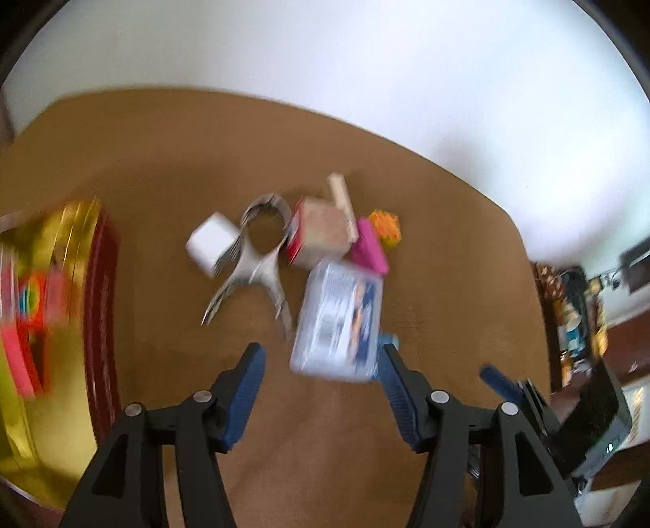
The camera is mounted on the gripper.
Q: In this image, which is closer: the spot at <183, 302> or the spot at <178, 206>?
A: The spot at <183, 302>, I think.
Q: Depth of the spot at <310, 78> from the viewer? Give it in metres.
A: Its depth is about 0.300 m.
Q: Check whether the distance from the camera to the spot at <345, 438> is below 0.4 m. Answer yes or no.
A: Yes.
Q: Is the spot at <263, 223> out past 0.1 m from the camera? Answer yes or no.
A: Yes.
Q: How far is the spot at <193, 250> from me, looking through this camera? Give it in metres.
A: I'd say 0.180 m.
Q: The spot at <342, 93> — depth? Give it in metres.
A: Around 0.322 m.
